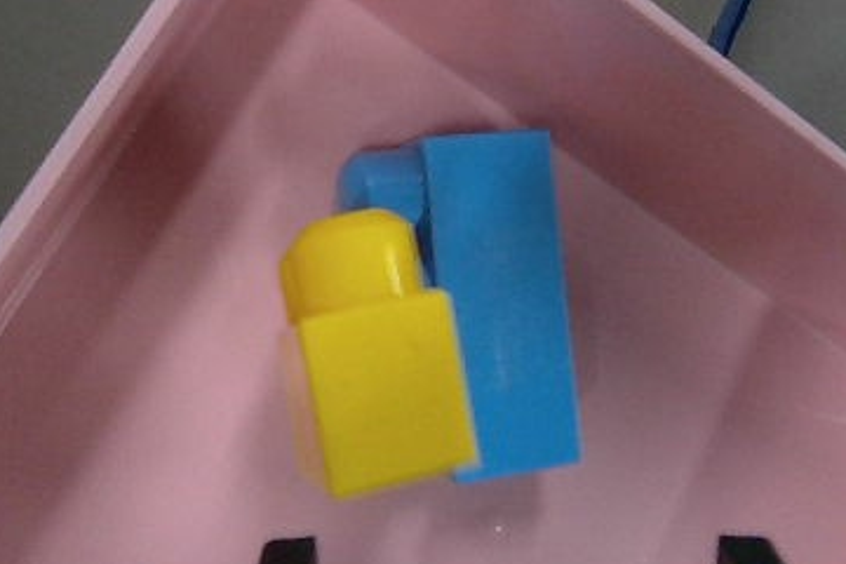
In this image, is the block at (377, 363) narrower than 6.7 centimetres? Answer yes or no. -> Yes.
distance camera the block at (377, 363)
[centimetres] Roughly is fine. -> About 26 centimetres.
